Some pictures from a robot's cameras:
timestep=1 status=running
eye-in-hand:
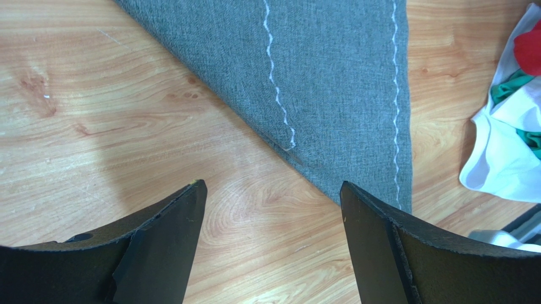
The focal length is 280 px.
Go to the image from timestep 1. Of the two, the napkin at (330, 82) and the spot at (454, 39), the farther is the spot at (454, 39).
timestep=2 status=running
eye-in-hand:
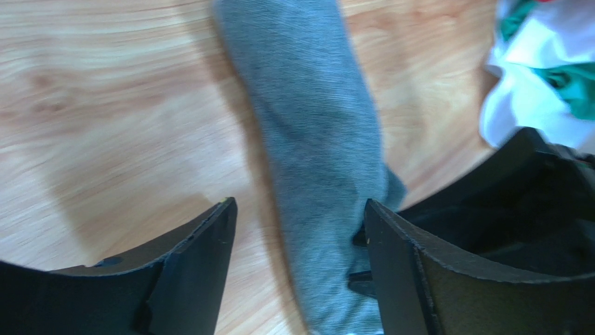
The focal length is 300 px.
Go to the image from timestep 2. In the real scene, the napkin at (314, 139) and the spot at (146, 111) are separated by 89 mm, point to point.
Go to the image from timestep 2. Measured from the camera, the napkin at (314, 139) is 178 mm away.
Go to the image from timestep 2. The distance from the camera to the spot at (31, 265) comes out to 123 mm.
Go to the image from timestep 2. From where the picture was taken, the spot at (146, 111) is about 147 mm away.
